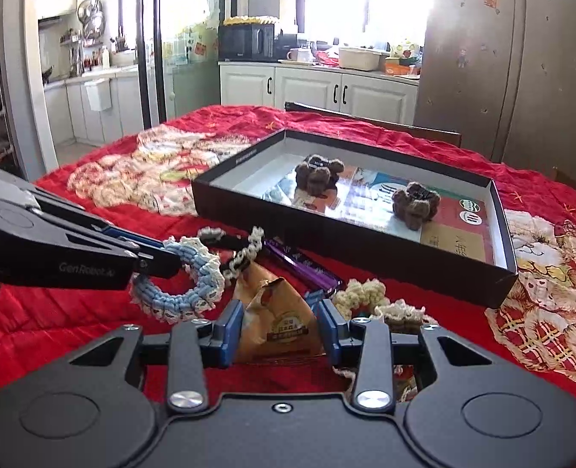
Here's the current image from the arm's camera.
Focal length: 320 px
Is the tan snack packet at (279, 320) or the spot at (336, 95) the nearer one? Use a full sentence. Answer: Of the tan snack packet at (279, 320) and the spot at (336, 95), the camera is closer to the tan snack packet at (279, 320).
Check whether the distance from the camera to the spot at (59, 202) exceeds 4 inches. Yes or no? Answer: Yes.
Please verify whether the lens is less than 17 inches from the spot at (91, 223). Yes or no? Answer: Yes.
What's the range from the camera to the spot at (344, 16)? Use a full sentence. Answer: Looking through the camera, the spot at (344, 16) is about 72.6 inches away.
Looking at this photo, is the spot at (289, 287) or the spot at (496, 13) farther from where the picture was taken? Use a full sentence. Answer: Of the spot at (289, 287) and the spot at (496, 13), the one with the larger depth is the spot at (496, 13).
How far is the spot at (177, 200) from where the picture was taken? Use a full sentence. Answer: From where the picture was taken, the spot at (177, 200) is about 14.2 inches away.
